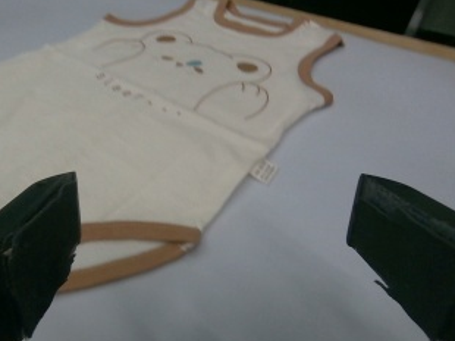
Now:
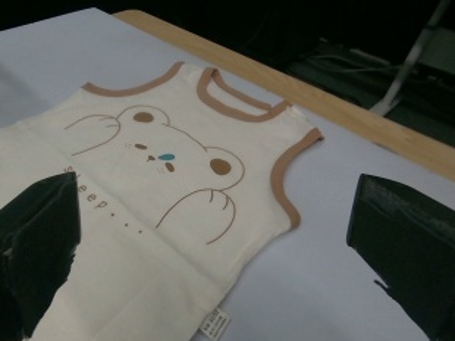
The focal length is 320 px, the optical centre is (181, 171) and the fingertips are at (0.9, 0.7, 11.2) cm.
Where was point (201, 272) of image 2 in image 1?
[244, 135]
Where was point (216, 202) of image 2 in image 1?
[248, 90]
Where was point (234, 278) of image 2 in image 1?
[277, 138]
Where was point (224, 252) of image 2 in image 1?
[264, 122]
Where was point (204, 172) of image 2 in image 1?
[233, 72]
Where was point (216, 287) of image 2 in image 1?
[261, 144]
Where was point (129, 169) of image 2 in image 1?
[160, 73]
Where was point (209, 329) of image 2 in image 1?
[259, 174]
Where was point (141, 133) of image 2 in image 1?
[166, 49]
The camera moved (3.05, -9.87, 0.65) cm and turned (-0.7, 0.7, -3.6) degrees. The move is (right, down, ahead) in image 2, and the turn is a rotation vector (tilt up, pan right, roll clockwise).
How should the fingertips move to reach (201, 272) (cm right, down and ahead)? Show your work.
In image 1: (244, 135)
Lens distortion: small
With the camera's turn undone = (244, 135) rotated by (0.7, -0.7, 3.6) degrees = (242, 135)
Parallax in y = 135 - 272 = -137 px
Pixels from centre = 135 - 171 = -36 px
Depth = (focal length * move down - pixels from centre * move ahead) / parallax = (320 * (-9.87) - (-36) * 0.65) / (-137) = (-3158.4 - (-23.4)) / (-137) = -3135 / (-137) = 22.9 cm
Right of the camera = (x - centre x) * depth / focal length = (201 - 181) * 22.9 / 320 = 1.4 cm
Down from the camera = (y - centre y) * depth / focal length = (272 - 171) * 22.9 / 320 = 7.2 cm
From the fingertips = (right, down, depth) - fingertips = (1.4, 7.2, 22.9) - (0.9, 0.7, 11.2) = (0.5, 6.5, 11.7) cm
Would closing now pinch that exact spot? no
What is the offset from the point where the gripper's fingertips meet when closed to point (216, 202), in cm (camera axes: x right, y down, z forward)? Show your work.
In image 1: (248, 90)
Lens distortion: small
With the camera's turn undone = (248, 90) rotated by (0.7, -0.7, 3.6) degrees = (249, 90)
Parallax in y = 90 - 202 = -112 px
Pixels from centre = 90 - 171 = -81 px
Depth = (focal length * move down - pixels from centre * move ahead) / parallax = (320 * (-9.87) - (-81) * 0.65) / (-112) = (-3158.4 - (-52.65)) / (-112) = -3105.75 / (-112) = 27.7 cm
Right of the camera = (x - centre x) * depth / focal length = (216 - 181) * 27.7 / 320 = 3.0 cm
Down from the camera = (y - centre y) * depth / focal length = (202 - 171) * 27.7 / 320 = 2.7 cm
From the fingertips = (right, down, depth) - fingertips = (3.0, 2.7, 27.7) - (0.9, 0.7, 11.2) = (2.1, 2.0, 16.5) cm
Would closing now pinch that exact spot? no
